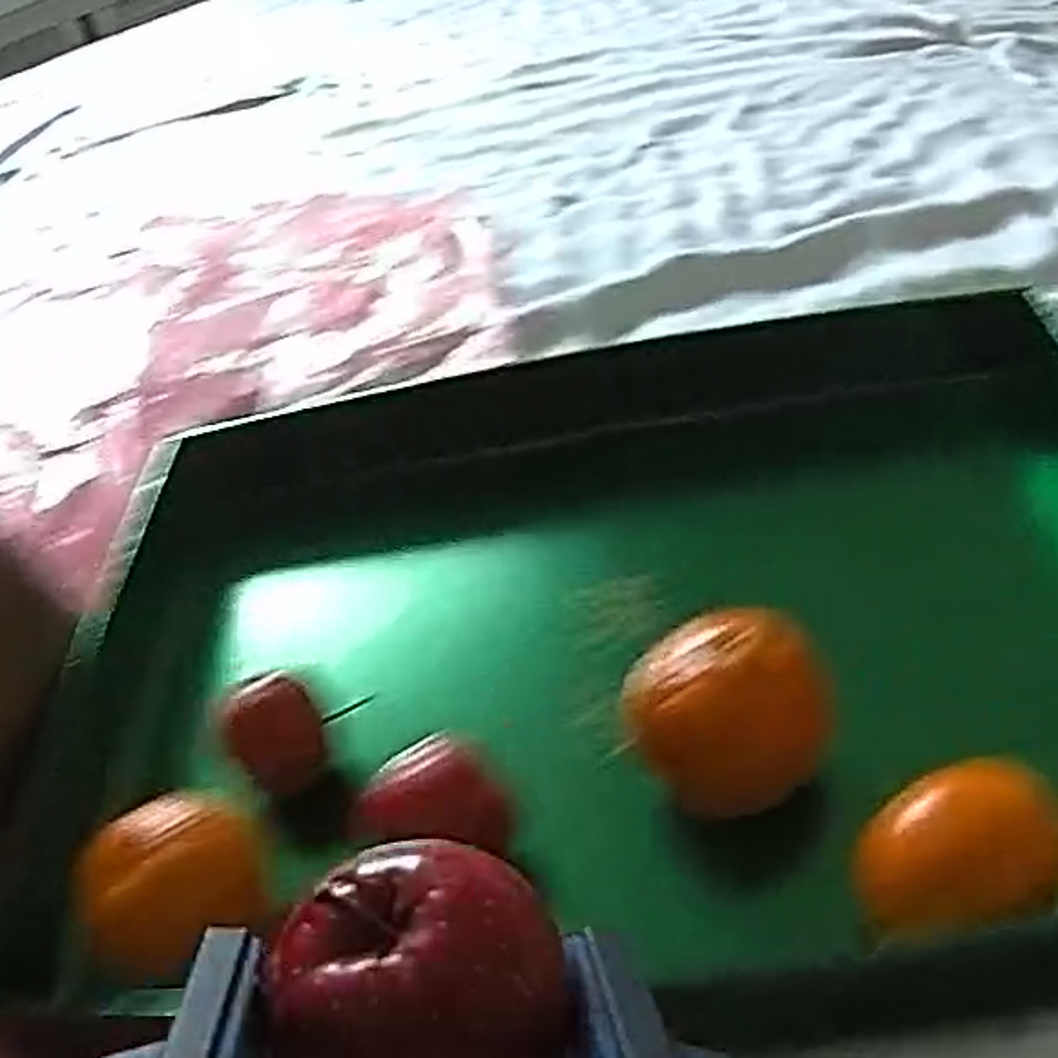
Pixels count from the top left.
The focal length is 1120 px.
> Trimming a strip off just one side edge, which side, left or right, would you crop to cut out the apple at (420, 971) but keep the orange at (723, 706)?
left
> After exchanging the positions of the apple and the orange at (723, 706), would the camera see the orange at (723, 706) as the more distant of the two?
no
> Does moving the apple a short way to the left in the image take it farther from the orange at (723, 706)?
yes
